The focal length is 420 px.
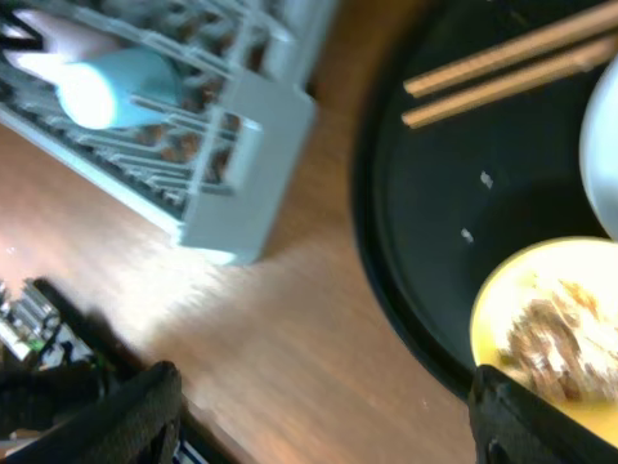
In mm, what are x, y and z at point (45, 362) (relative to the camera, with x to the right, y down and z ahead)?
(-336, 167, 541)

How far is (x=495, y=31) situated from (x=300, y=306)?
27.3 cm

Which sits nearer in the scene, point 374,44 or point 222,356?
point 374,44

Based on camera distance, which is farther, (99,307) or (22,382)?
(99,307)

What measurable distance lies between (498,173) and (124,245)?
0.426 meters

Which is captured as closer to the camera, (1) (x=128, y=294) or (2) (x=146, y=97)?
(2) (x=146, y=97)

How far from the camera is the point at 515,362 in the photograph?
26.8 cm

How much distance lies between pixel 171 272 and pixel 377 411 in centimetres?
26.7

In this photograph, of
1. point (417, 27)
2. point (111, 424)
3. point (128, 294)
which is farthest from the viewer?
point (128, 294)

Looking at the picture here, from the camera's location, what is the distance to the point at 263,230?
0.390 m

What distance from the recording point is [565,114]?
0.907 feet

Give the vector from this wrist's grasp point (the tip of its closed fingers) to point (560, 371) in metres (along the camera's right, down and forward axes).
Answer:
(0.157, 0.054, 0.164)

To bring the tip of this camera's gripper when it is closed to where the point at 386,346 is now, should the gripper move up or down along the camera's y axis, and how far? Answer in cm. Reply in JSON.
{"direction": "down", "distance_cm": 6.0}

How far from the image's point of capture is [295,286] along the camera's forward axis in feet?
1.279

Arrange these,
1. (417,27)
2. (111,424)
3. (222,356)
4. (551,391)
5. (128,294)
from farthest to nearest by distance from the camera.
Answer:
(128,294) > (222,356) > (417,27) > (551,391) > (111,424)

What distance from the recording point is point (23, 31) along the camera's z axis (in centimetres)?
35.5

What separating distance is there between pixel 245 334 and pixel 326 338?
0.092 metres

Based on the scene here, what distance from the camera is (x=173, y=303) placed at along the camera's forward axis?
471 millimetres

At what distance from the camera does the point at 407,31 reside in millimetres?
331

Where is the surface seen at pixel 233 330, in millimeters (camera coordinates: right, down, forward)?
(-76, 100, 427)

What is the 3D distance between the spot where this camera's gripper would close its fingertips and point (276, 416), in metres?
0.338

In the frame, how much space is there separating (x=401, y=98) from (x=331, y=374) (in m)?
0.243

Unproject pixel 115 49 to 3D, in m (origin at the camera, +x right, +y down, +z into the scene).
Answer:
(-0.182, -0.171, 0.394)

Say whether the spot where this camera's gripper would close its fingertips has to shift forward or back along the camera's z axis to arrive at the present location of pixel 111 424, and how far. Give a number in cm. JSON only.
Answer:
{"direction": "back", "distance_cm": 2.7}

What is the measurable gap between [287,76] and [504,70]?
0.163 metres

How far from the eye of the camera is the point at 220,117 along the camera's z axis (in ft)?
0.997

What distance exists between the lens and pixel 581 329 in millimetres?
255
